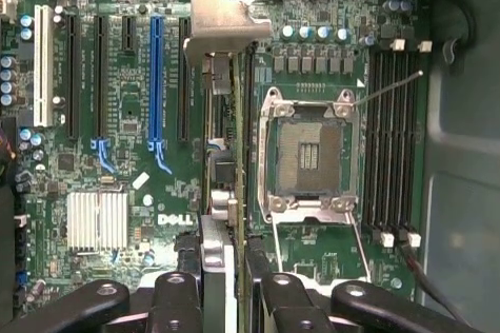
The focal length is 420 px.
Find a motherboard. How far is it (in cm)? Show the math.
Position in the image: (131, 134)
Edges: (19, 130), (424, 114)
Size in pixels = √((424 − 19)² + (130 − 114)²) = 405 px
Real size ≈ 30.4 cm
Depth = focal length × real size / size in pixels = 420 × 30.4 / 405 = 31.5 cm
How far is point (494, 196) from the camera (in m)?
0.250
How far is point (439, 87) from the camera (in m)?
0.308
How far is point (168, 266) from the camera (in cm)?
31.5
